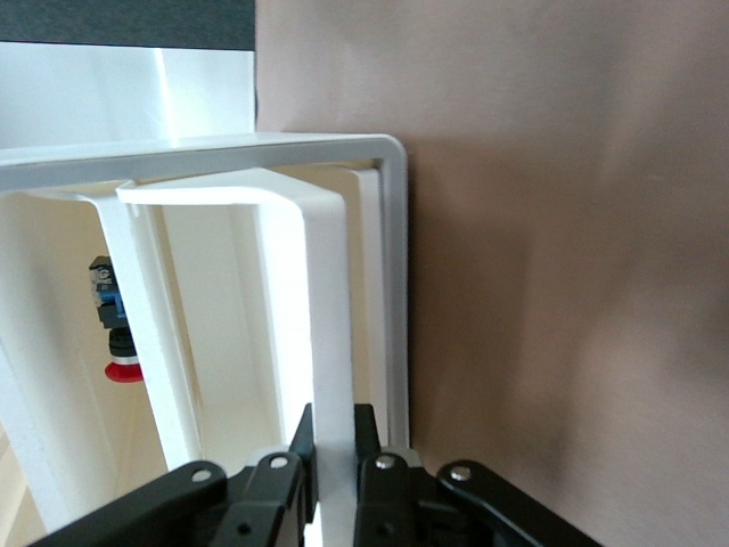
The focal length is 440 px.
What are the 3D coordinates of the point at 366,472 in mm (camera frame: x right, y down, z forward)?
(-1, 51, 115)

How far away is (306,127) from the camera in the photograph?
1.457 feet

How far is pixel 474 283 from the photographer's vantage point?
22.2 cm

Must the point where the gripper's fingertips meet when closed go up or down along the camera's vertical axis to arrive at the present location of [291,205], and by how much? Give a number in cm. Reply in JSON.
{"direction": "up", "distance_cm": 8.2}

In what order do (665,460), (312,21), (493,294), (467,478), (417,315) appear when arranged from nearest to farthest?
1. (467,478)
2. (665,460)
3. (493,294)
4. (417,315)
5. (312,21)

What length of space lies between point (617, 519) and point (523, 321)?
0.08m

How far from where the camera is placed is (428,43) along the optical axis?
227mm

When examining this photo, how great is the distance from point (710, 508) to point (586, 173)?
0.359 feet

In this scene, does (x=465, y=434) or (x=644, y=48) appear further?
(x=465, y=434)

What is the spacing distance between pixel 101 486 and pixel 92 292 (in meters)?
0.15

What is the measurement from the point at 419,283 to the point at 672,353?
15.7 centimetres

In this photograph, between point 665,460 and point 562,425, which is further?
point 562,425

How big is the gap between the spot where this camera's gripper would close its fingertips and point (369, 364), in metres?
0.13

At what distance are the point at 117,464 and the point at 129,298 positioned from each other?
219 mm

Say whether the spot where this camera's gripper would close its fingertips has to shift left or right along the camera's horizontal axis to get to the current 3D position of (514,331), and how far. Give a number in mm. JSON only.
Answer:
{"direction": "right", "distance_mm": 76}

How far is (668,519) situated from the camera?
14.2 centimetres

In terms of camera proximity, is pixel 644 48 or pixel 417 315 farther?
pixel 417 315

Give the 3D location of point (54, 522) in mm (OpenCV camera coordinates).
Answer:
(-175, 136, 244)

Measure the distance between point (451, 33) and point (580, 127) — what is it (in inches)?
3.65

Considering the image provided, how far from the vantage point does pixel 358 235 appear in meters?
0.27

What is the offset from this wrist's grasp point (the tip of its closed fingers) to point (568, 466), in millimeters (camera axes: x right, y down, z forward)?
(93, 15, 16)

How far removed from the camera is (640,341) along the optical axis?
14.2 centimetres

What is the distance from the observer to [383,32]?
10.65 inches

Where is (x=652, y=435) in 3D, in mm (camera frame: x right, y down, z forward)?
(93, 52, 143)

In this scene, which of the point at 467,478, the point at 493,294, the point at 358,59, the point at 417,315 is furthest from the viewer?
the point at 358,59

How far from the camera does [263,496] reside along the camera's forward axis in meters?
0.10

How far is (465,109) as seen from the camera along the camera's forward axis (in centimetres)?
20.8
